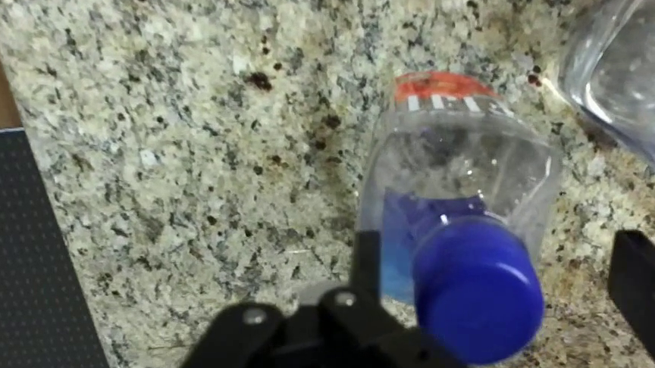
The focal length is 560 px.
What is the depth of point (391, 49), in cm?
28.1
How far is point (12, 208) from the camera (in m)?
1.250
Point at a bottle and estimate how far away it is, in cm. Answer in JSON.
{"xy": [462, 166], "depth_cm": 16.5}
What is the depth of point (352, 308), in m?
0.120
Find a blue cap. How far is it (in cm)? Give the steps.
Position in the image: (478, 298)
Edges: (450, 222), (499, 360)
Apparent span = √((499 − 450)² + (360 − 222)²) = 146 px
Physical span ≈ 3.5 cm
Distance from the camera = focal length × physical span / apparent span = 560 × 3.5 / 146 = 13.4 cm
